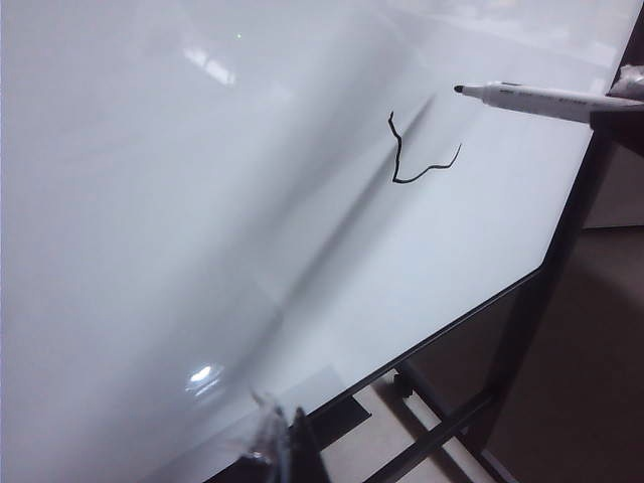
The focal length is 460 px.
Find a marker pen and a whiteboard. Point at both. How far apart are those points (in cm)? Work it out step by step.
Marker pen: at (565, 105), depth: about 24.8 cm
Whiteboard: at (206, 213), depth: about 25.8 cm
Offset in the image plane: about 20.5 cm
Depth offset = 25.8 - 24.8 = 1.0 cm
Straight-line distance = sqrt(offset in the image plane^2 + depth offset^2) = sqrt(20.5^2 + 1.0^2) = 20.5 cm
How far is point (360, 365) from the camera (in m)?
0.472
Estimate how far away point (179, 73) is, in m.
0.207
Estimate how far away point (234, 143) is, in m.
0.243
